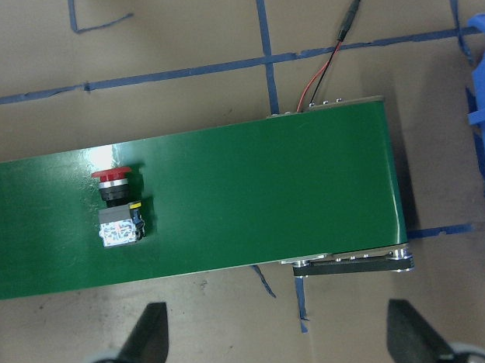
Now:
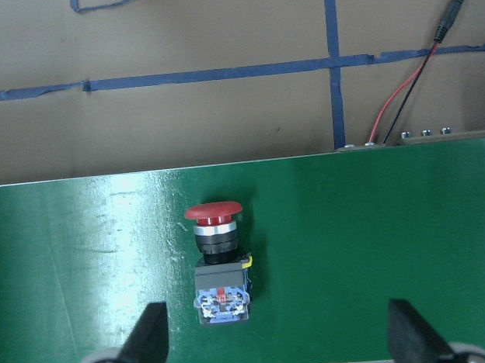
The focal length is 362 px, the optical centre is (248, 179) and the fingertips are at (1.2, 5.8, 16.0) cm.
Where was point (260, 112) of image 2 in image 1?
[217, 98]
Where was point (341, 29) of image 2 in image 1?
[272, 36]
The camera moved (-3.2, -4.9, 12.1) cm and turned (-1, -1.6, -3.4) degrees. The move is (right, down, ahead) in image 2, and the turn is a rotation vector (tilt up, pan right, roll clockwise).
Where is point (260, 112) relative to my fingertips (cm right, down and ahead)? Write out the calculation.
Same point in image 1: (217, 98)
Lens distortion: small
With the camera's turn undone = (217, 98) rotated by (1, 1.6, 3.4) degrees = (232, 90)
Disparity in x = 232 - 260 = -28 px
Pixels from centre = 232 - 248 = -16 px
Depth = (focal length * move right - pixels from centre * move ahead) / disparity = (362 * (-3.2) - (-16) * 12.1) / (-28) = (-1158.4 - (-193.6)) / (-28) = -964.8 / (-28) = 34.5 cm
Right of the camera = (x - centre x) * depth / focal length = (260 - 248) * 34.5 / 362 = 1.1 cm
Down from the camera = (y - centre y) * depth / focal length = (112 - 179) * 34.5 / 362 = -6.4 cm
Offset = (right, down, depth) - fingertips = (1.1, -6.4, 34.5) - (1.2, 5.8, 16.0) = (-0.1, -12.2, 18.5) cm
Is that point where the fingertips would close? no
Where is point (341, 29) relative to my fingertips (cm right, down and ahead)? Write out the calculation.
Same point in image 1: (272, 36)
Lens distortion: small
With the camera's turn undone = (272, 36) rotated by (1, 1.6, 3.4) degrees = (291, 30)
Disparity in x = 291 - 341 = -50 px
Pixels from centre = 291 - 248 = 43 px
Depth = (focal length * move right - pixels from centre * move ahead) / disparity = (362 * (-3.2) - 43 * 12.1) / (-50) = (-1158.4 - 520.3) / (-50) = -1678.7 / (-50) = 33.6 cm
Right of the camera = (x - centre x) * depth / focal length = (341 - 248) * 33.6 / 362 = 8.6 cm
Down from the camera = (y - centre y) * depth / focal length = (29 - 179) * 33.6 / 362 = -13.9 cm
Offset = (right, down, depth) - fingertips = (8.6, -13.9, 33.6) - (1.2, 5.8, 16.0) = (7.4, -19.7, 17.6) cm
Is that point where the fingertips would close? no
